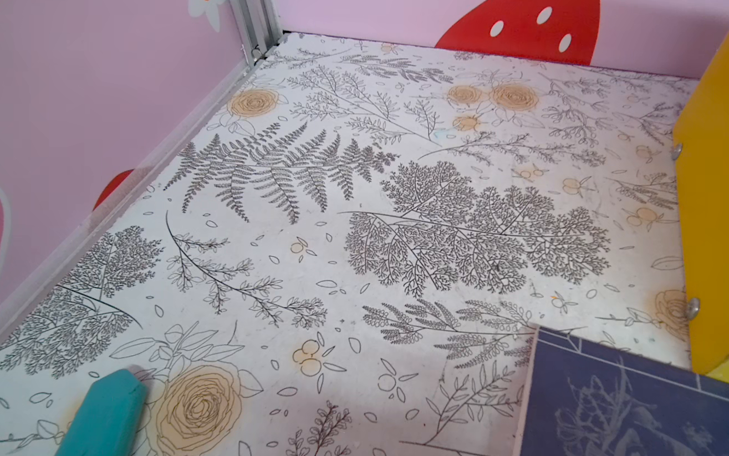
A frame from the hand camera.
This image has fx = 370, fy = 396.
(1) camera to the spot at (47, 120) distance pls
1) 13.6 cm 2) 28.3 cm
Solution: 2
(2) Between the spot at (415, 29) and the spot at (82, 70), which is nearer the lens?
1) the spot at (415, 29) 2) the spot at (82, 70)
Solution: 2
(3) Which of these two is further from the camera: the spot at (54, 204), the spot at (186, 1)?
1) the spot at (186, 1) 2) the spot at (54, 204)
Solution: 1
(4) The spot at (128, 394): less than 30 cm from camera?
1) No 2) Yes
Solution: 2
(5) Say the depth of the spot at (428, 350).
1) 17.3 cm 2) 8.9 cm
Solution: 1
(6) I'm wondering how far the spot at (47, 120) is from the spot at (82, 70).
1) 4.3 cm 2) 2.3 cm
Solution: 1
